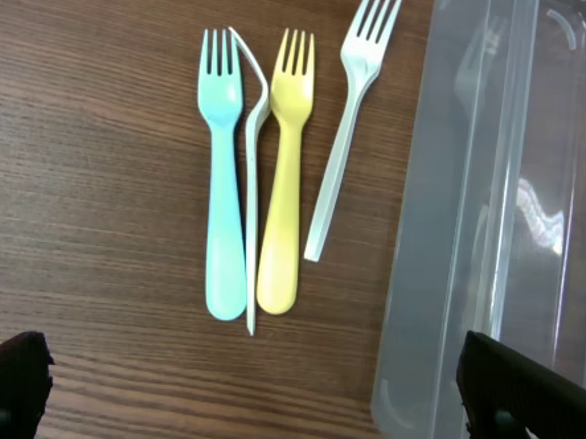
<question>Calculate the tool-frame translation, excluding approach, that aligns the gripper with the thin white fork near (365,42). Answer in cm. Number only. Count right and up as positive.</question>
<answer>6.7, 4.5</answer>
<question>Along the approach vector, what's the offset from the TCP to the thin white fork near (365,42) in cm? Number only.</question>
<answer>20.6</answer>
<question>For a student exercise: find the displacement, in the gripper frame, from the fingertips to the yellow fork near (291,87). Answer in cm. Number only. Use signs: + is right and up and forward.</question>
<answer>2.1, 2.2, 18.2</answer>
<question>My fingers vs the blue fork near (221,87): how far apart, left to right in cm? Number only. Positive means right.</question>
<answer>-1.9</answer>
<question>would 10 centimetres of forward travel leave the gripper short of the blue fork near (221,87)
Write 1 for yes and 0 for no.</question>
<answer>1</answer>
